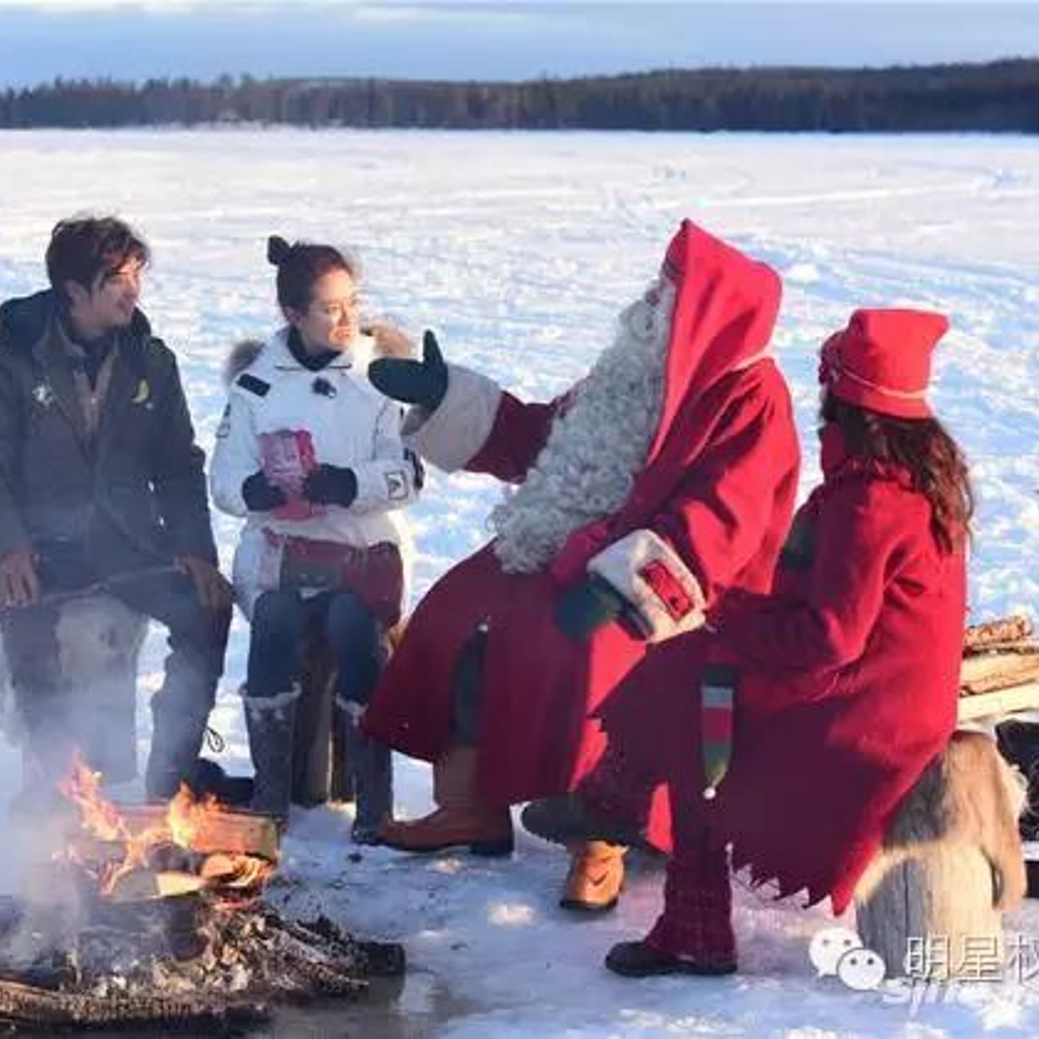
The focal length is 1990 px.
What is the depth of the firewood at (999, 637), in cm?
521.9
